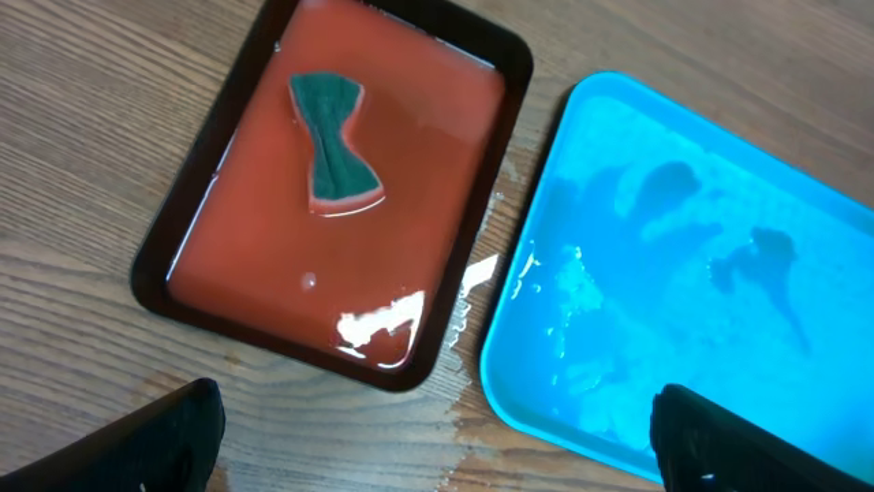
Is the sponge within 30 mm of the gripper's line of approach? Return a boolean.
false
